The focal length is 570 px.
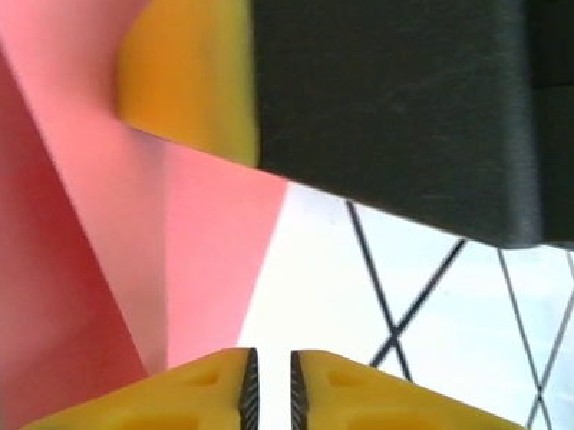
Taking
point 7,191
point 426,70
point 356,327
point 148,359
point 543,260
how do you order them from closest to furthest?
point 426,70 < point 7,191 < point 148,359 < point 356,327 < point 543,260

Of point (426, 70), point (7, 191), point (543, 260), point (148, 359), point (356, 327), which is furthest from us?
point (543, 260)

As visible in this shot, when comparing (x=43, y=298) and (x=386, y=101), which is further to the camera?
(x=43, y=298)

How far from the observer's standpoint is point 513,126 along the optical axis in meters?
0.07

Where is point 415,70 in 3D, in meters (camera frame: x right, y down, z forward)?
(0.016, -0.018, 0.069)

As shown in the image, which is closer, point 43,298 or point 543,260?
point 43,298

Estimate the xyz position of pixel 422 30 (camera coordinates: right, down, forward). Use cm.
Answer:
(1.7, -2.2, 6.8)

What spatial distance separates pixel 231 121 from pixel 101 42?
4.7cm

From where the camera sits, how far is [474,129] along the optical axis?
0.07 meters

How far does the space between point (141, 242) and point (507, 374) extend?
20.1 centimetres

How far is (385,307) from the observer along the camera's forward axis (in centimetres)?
18.4

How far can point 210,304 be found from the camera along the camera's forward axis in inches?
5.02

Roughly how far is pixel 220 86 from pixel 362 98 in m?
0.02

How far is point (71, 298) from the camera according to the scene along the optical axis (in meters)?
0.10

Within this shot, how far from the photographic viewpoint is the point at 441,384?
209mm

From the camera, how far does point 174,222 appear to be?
0.396 ft

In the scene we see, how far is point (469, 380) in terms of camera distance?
0.744ft

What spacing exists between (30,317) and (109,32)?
5.6 centimetres

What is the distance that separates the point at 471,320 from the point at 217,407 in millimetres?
182

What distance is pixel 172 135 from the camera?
85mm

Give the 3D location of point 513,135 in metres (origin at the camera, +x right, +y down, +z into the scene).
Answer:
(0.026, -0.009, 0.067)

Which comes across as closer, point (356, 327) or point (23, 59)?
point (23, 59)
